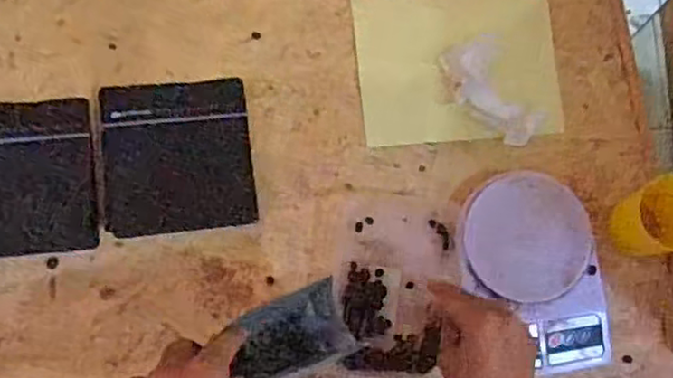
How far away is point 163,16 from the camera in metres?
0.73

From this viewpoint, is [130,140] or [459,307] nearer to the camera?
[459,307]

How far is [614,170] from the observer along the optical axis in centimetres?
70.3

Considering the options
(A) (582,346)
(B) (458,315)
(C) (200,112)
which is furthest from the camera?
(C) (200,112)

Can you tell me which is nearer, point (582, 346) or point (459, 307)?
point (459, 307)

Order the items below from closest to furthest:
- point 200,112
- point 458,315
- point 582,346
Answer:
point 458,315, point 582,346, point 200,112

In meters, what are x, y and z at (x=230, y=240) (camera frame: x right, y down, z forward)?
(-0.100, 0.051, 0.687)

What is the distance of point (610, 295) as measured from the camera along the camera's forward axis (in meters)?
0.66

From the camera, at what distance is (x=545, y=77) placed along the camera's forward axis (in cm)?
72.0

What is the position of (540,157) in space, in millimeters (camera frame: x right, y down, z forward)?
(212, -33, 697)

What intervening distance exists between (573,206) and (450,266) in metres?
0.13

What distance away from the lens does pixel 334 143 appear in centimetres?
70.7

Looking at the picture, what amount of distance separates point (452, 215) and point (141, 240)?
300 millimetres

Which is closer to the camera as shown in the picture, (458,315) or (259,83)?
(458,315)

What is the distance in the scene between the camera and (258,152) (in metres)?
0.70

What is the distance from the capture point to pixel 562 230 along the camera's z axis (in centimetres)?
64.1

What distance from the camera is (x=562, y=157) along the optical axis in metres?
0.70

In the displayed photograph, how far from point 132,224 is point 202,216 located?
0.06 meters

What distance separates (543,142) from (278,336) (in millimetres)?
337

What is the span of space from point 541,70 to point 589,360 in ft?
1.01

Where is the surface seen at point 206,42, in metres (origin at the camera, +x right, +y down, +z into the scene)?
(-0.126, -0.145, 0.728)

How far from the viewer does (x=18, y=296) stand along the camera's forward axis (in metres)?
0.67

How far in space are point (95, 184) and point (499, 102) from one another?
0.40 metres
